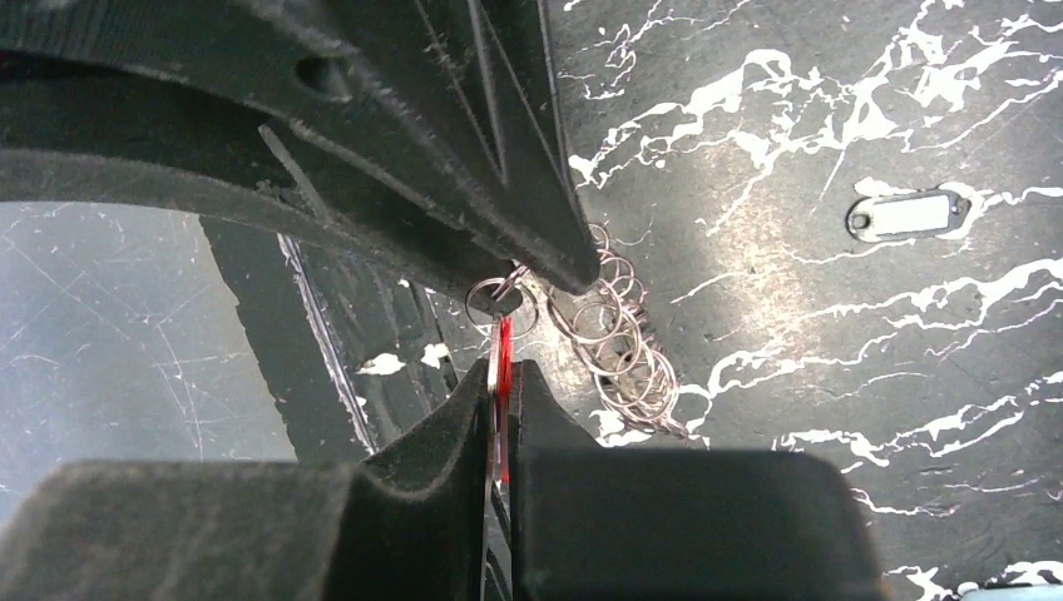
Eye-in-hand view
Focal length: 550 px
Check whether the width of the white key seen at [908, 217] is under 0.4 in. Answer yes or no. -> no
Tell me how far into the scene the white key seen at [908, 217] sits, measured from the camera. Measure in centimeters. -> From the lens, the white key seen at [908, 217] is about 25.2 cm away.
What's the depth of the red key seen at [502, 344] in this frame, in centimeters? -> The estimated depth of the red key seen at [502, 344] from the camera is 13.0 cm.
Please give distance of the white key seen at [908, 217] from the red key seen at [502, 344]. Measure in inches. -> Between the white key seen at [908, 217] and the red key seen at [502, 344], the distance is 8.9 in.
